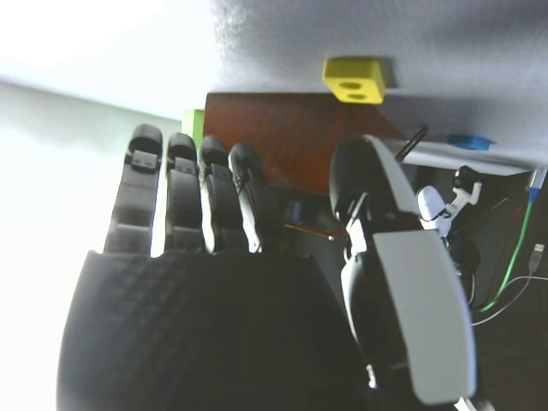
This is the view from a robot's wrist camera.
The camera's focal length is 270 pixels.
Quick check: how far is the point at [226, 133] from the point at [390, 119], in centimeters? roughly 13.2 centimeters
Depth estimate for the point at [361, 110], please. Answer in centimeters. roughly 18.2 centimeters
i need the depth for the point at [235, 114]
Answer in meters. roughly 0.211 meters
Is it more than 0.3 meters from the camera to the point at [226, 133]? no
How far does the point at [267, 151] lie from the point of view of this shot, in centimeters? roughly 19.9 centimeters
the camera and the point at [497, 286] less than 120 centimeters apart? yes
